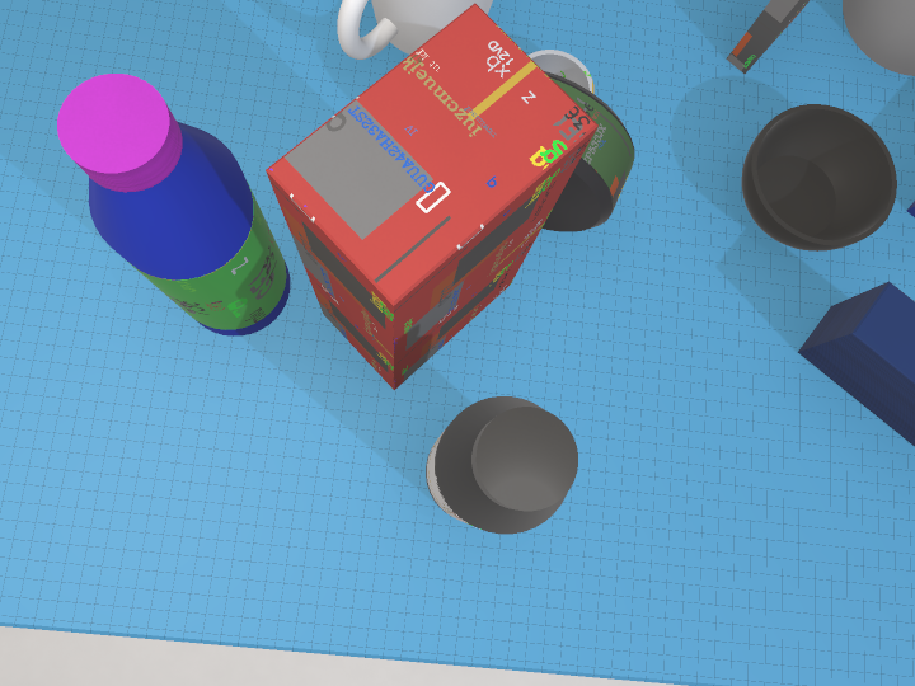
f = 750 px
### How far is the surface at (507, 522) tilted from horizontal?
about 70 deg

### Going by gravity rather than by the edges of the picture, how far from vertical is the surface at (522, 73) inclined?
about 90 deg

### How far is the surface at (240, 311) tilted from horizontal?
about 90 deg

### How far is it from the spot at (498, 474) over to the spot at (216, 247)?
about 12 cm

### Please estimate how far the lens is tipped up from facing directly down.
about 12 deg

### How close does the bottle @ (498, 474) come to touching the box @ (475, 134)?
about 3 cm

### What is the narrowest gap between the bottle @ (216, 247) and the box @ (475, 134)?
about 2 cm

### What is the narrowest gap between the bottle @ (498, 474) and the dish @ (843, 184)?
about 16 cm

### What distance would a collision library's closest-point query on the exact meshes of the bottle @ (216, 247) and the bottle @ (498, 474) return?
about 10 cm

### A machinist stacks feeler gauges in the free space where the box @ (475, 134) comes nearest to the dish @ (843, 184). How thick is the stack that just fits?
about 12 cm

